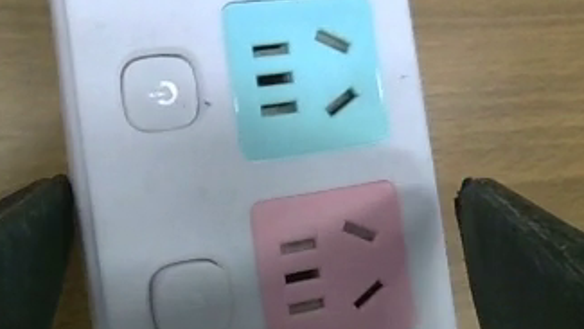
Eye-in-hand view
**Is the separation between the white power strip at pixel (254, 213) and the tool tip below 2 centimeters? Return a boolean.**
true

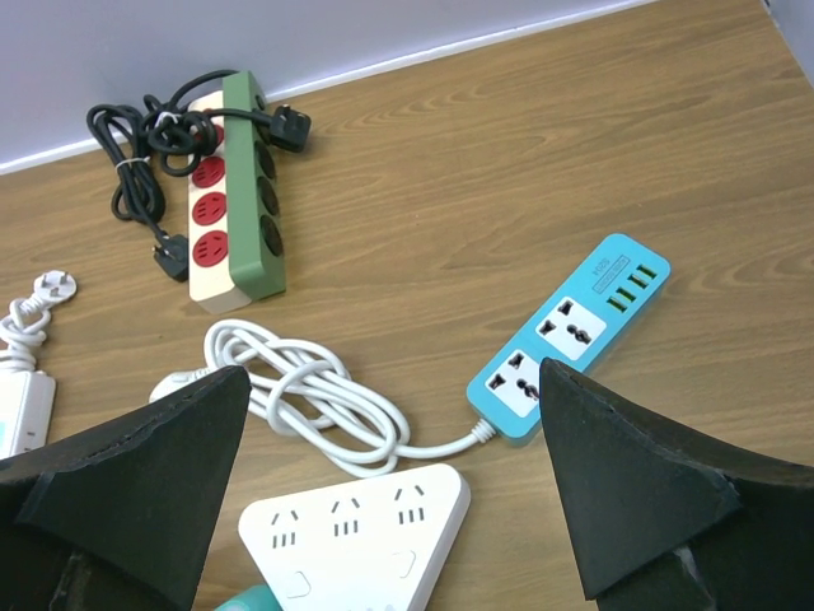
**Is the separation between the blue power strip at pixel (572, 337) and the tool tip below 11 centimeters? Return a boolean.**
false

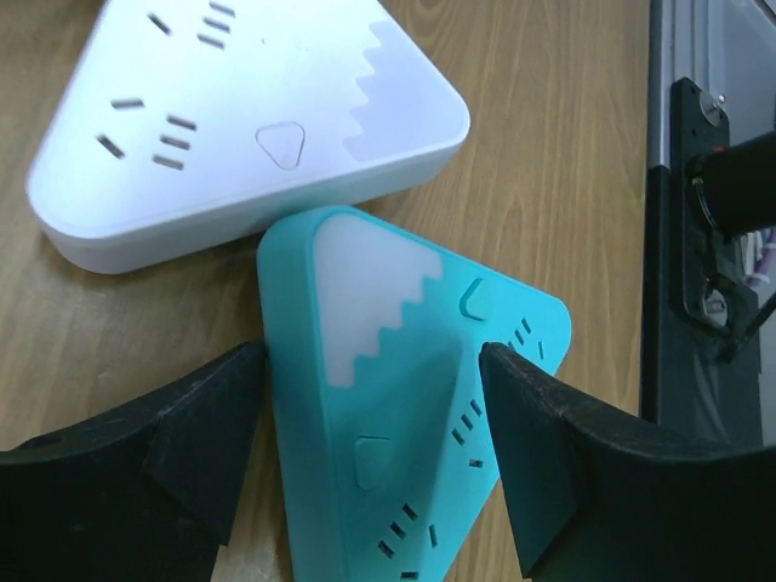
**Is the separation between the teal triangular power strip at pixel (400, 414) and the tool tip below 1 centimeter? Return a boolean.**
false

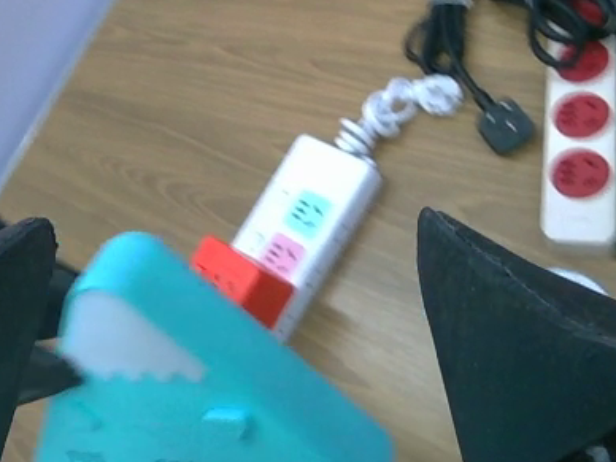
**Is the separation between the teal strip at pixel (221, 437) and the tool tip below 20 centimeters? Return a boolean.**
true

